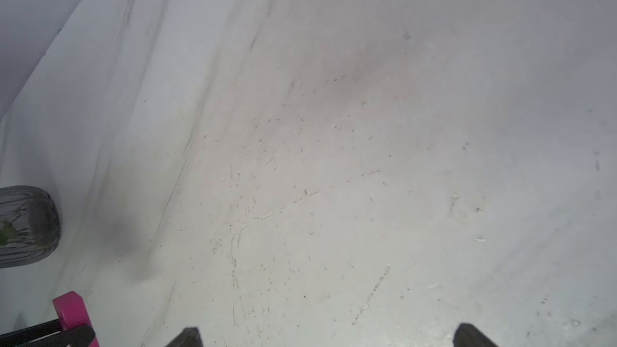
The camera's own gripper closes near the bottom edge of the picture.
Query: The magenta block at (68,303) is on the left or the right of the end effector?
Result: left
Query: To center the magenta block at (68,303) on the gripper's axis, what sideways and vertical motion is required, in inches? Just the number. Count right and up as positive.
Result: (-8.7, -3.8)
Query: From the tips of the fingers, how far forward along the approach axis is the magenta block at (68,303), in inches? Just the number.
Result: 3.9
